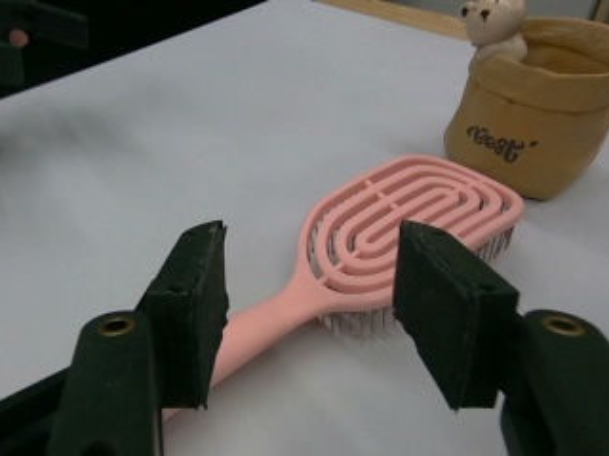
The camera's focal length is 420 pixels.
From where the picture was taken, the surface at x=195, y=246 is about 91 millimetres away.
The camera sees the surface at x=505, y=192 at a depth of 211 millimetres.
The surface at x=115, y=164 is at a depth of 319 millimetres.
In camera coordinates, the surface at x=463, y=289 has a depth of 74 millimetres.
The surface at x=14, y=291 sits 231 millimetres from the camera.
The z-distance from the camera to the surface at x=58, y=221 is 275 millimetres.
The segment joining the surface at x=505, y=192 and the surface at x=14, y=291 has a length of 276 millimetres.
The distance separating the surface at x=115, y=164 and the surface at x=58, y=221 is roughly 67 millimetres.
